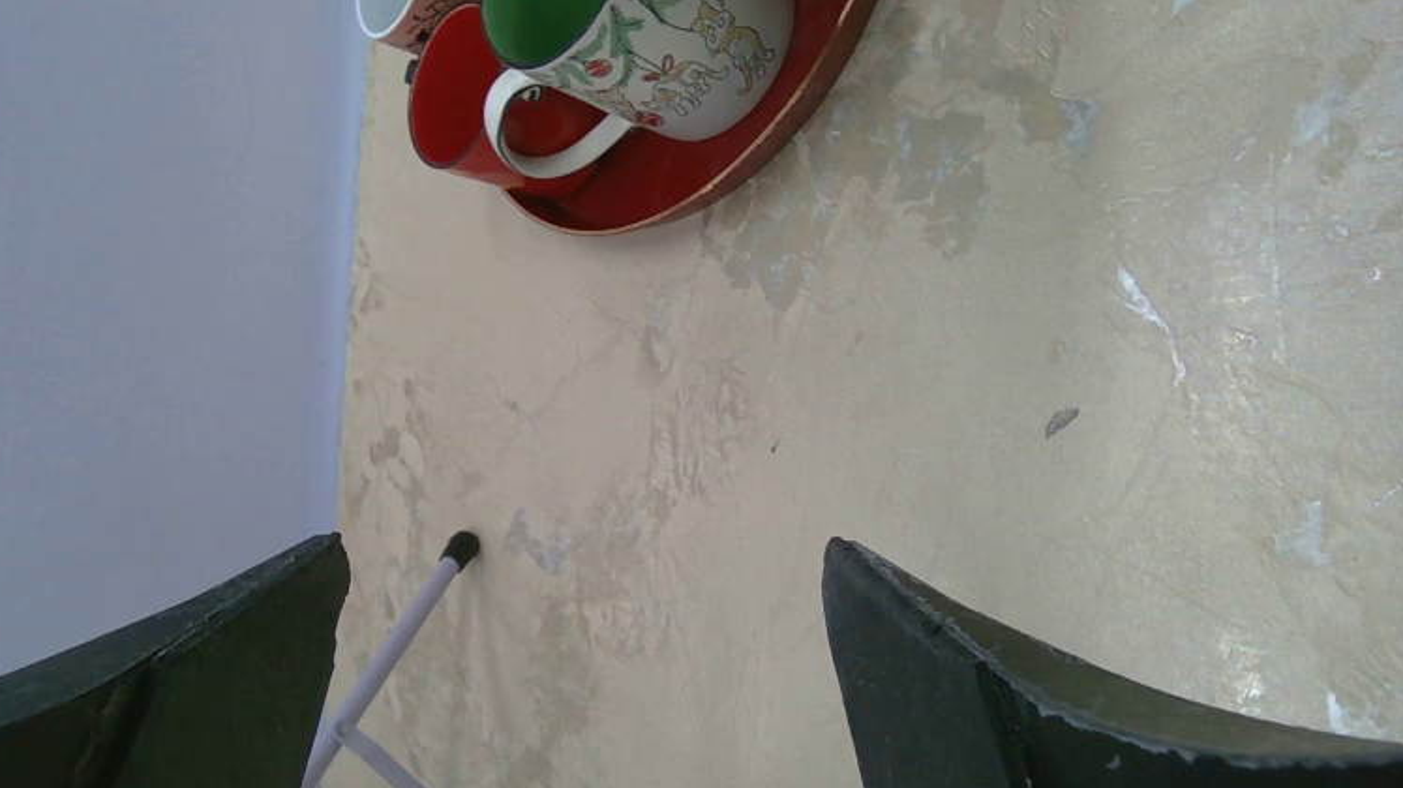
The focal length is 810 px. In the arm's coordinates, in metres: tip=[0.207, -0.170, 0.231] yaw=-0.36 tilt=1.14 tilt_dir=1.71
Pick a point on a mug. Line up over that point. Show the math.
Mug: pixel (657, 40)
Where the gripper would land: (1024, 525)
Offset right in the picture ≈ -0.109 m
Offset up in the picture ≈ 0.201 m
Picture right, in the arm's axes = (cos(yaw), sin(yaw)) = (cos(-0.36), sin(-0.36)) = (0.936, -0.352)
Picture up, in the arm's axes = (-sin(yaw), cos(yaw)) = (0.352, 0.936)
Move = offset right × picture right + offset up × picture up = -0.109 × (0.936, -0.352) + 0.201 × (0.352, 0.936) = (-0.031, 0.227) m
Goal = tip + move = (0.207, -0.170) + (-0.031, 0.227) = (0.176, 0.057) m
Distance to move = √((-0.031)² + 0.227²) = 0.229 m
Already lined up (within 0.02 m)? 0.229 ≥ 0.02, so no
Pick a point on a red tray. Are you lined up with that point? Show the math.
Red tray: pixel (663, 177)
Where the gripper would land: (1024, 525)
Offset right in the picture ≈ -0.174 m
Offset up in the picture ≈ 0.180 m
Picture right, in the arm's axes = (cos(yaw), sin(yaw)) = (cos(-0.36), sin(-0.36)) = (0.936, -0.352)
Picture up, in the arm's axes = (-sin(yaw), cos(yaw)) = (0.352, 0.936)
Move = offset right × picture right + offset up × picture up = -0.174 × (0.936, -0.352) + 0.180 × (0.352, 0.936) = (-0.100, 0.230) m
Goal = tip + move = (0.207, -0.170) + (-0.100, 0.230) = (0.107, 0.060) m
Distance to move = √((-0.100)² + 0.230²) = 0.251 m
Lined up (within 0.02 m)? 0.251 ≥ 0.02, so no
